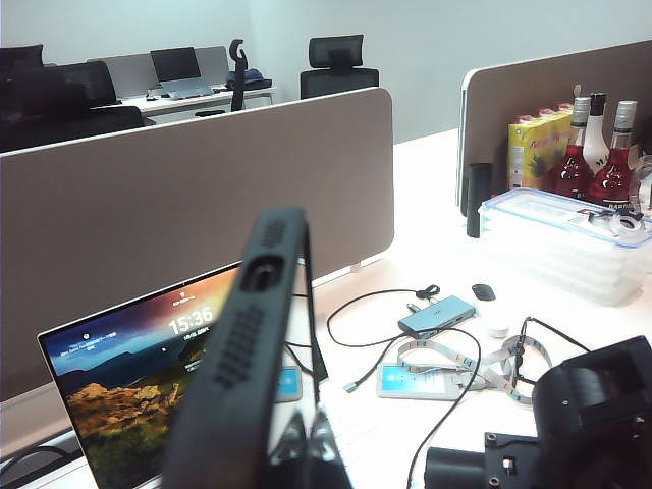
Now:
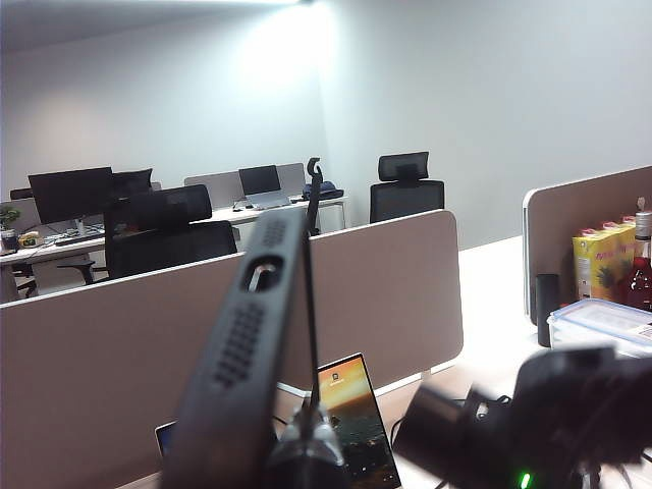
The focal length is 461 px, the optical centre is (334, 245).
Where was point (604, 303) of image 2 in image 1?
[534, 192]
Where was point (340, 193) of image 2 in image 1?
[268, 82]
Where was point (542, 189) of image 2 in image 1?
[484, 69]
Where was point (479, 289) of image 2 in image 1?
[410, 183]
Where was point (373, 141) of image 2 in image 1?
[302, 25]
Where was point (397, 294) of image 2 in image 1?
[327, 183]
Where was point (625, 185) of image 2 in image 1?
[564, 70]
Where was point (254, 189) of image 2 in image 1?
[169, 76]
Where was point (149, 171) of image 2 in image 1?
[39, 47]
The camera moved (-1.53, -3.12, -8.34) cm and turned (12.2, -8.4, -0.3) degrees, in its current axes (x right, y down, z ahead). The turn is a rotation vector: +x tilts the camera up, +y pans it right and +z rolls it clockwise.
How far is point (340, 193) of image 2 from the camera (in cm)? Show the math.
Same point in image 1: (268, 82)
Lens distortion: small
Without the rotation = (268, 82) rotated by (-12.2, 8.4, 0.3) degrees = (338, 187)
Parallax in y = 187 - 193 = -6 px, too small to triangulate
Estimated depth: about 473.5 cm
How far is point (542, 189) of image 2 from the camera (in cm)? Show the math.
Same point in image 1: (484, 69)
Lens distortion: small
Without the rotation = (484, 69) rotated by (-12.2, 8.4, 0.3) degrees = (553, 169)
Parallax in y = 169 - 189 = -20 px
Pixels from centre = 169 - 245 = -76 px
Depth = (focal length * move down - pixels from centre * move ahead) / parallax = (461 * (-3.12) - (-76) * (-8.34)) / (-20) = (-1438.32 - 633.84) / (-20) = -2072.16 / (-20) = 103.6 cm
